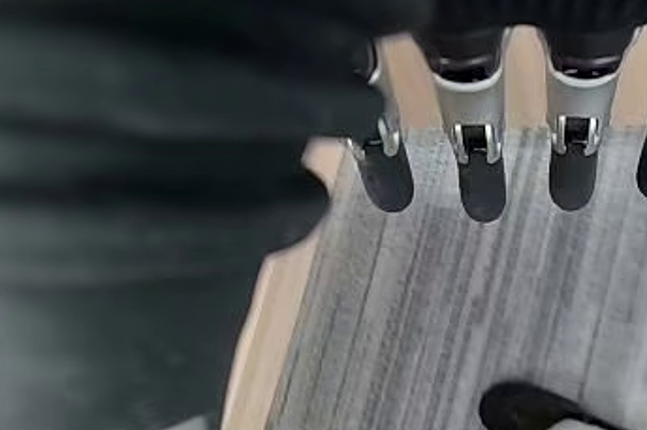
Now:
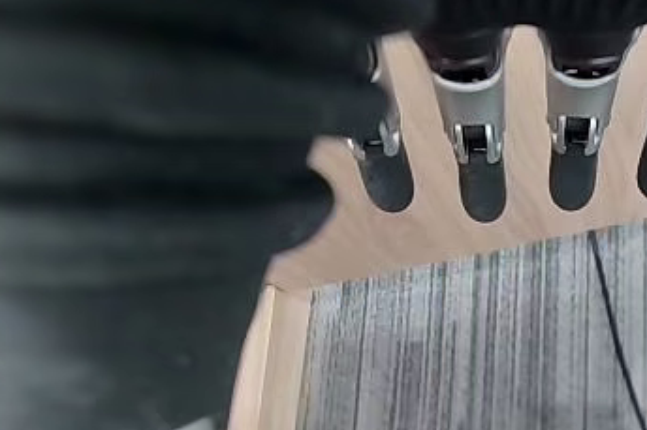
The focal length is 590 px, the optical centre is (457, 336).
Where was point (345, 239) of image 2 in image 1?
[404, 81]
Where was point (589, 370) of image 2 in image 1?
[613, 271]
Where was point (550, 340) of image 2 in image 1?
[581, 236]
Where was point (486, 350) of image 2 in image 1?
[515, 234]
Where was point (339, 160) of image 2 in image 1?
out of view
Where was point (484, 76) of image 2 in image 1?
on the gripper
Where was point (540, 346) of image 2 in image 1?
[570, 240]
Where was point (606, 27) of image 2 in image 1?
on the gripper
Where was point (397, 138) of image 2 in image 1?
on the gripper
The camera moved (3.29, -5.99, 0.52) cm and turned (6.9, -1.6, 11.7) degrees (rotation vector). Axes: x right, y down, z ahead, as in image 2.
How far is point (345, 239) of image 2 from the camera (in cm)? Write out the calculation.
Same point in image 1: (404, 81)
Lens distortion: small
With the camera's turn undone = (404, 81) rotated by (-6.9, 1.6, -11.7) degrees = (381, 175)
Parallax in y = 175 - 239 = -64 px
Pixels from centre = 175 - 336 = -161 px
Depth = (focal length * move down - pixels from centre * move ahead) / parallax = (590 * (-5.99) - (-161) * 0.52) / (-64) = (-3534.1 - (-83.72)) / (-64) = -3450.38 / (-64) = 53.9 cm
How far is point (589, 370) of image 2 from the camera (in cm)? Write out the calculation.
Same point in image 1: (613, 271)
Lens distortion: small
With the camera's turn undone = (613, 271) rotated by (-6.9, 1.6, -11.7) degrees = (620, 310)
Parallax in y = 310 - 370 = -60 px
Pixels from centre = 310 - 336 = -26 px
Depth = (focal length * move down - pixels from centre * move ahead) / parallax = (590 * (-5.99) - (-26) * 0.52) / (-60) = (-3534.1 - (-13.52)) / (-60) = -3520.58 / (-60) = 58.7 cm
